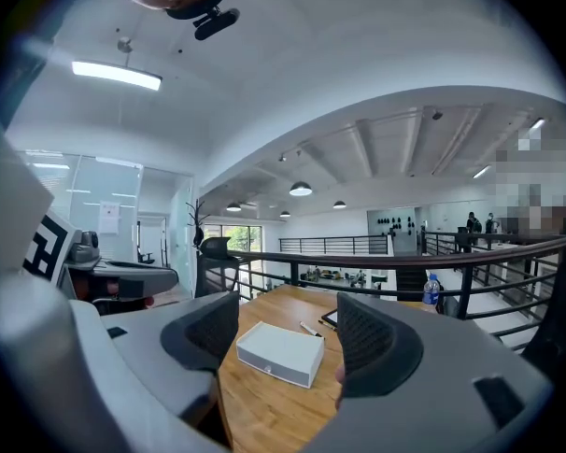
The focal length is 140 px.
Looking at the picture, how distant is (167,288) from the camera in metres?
0.138

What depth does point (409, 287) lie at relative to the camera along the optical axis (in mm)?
2851

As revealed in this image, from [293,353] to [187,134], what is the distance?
3.536 m

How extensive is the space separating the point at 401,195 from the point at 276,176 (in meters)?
5.092

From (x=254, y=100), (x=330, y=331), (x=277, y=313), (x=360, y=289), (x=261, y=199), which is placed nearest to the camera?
(x=330, y=331)

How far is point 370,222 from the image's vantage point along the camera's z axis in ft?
19.101

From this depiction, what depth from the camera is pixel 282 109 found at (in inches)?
50.34

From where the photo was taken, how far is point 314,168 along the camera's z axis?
4.748 metres

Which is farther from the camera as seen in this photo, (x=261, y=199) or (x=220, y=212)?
(x=261, y=199)

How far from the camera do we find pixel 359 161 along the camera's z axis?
4275 millimetres

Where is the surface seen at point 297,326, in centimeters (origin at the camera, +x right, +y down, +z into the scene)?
(6.1, 44.4, 54.5)

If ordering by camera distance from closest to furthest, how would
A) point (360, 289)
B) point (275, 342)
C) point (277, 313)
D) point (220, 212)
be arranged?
point (275, 342) < point (277, 313) < point (360, 289) < point (220, 212)

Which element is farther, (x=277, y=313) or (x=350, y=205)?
(x=350, y=205)

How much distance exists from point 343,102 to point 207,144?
2.810 m

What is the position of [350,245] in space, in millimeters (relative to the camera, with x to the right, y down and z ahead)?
(3062, 853, 5938)

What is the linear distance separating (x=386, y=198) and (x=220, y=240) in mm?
6315

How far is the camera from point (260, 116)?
60.08 inches

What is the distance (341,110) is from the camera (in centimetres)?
89.8

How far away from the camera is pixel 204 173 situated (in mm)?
2523

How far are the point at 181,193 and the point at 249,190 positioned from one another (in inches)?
142.53

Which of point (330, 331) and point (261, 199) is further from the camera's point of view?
point (261, 199)

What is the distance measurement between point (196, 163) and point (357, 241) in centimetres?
636.8

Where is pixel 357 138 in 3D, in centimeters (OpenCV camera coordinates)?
(200.3, -239.3, 316.2)
